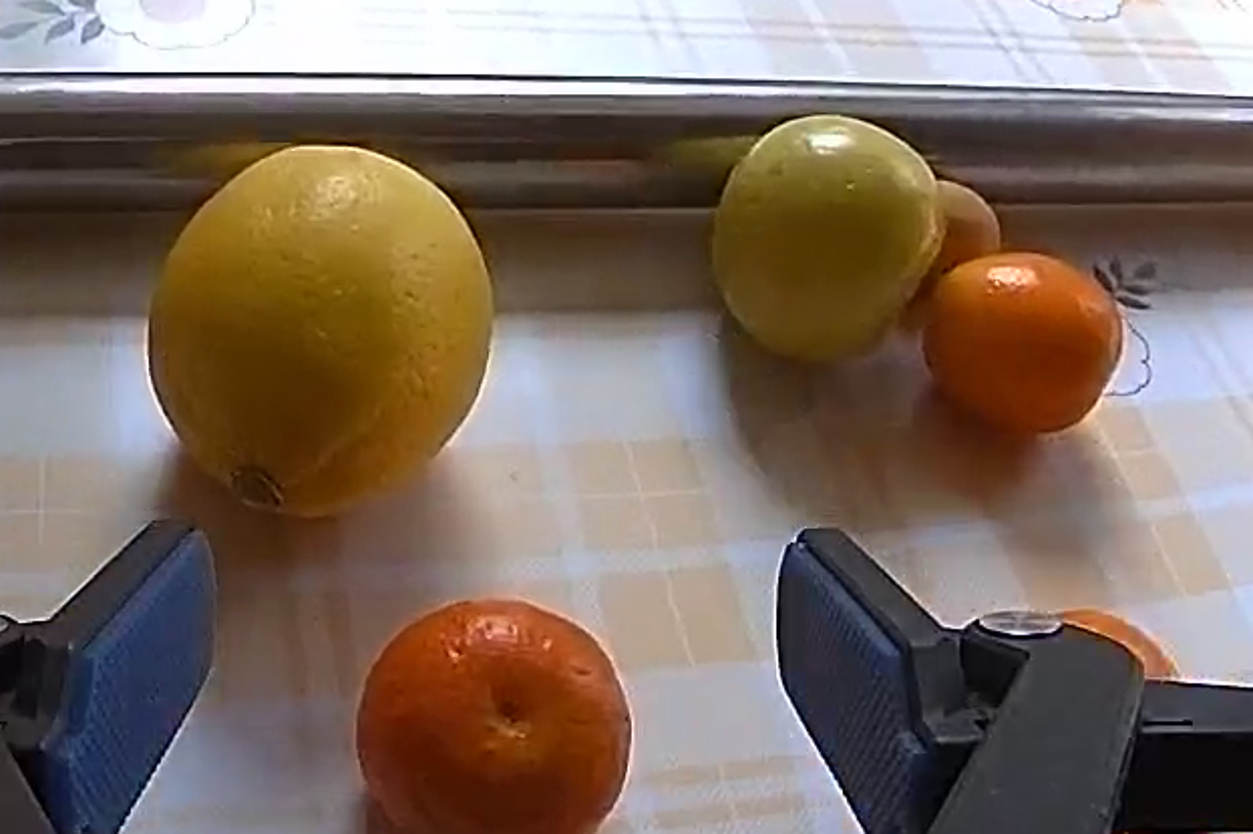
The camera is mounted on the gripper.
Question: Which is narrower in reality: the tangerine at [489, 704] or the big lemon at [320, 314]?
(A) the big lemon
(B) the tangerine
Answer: (B)

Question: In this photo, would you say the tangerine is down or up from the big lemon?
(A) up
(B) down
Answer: (B)

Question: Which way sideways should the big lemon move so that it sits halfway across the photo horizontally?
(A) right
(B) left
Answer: (A)

